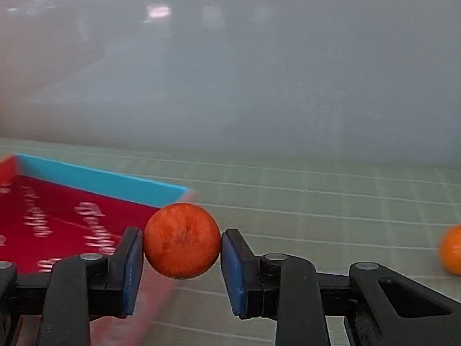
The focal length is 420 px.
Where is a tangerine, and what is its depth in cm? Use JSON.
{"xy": [181, 237], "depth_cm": 12.5}
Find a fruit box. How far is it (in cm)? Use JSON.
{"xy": [33, 212], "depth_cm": 36.2}
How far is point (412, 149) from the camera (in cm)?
42.8
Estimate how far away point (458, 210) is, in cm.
32.5
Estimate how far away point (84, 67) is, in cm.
51.0
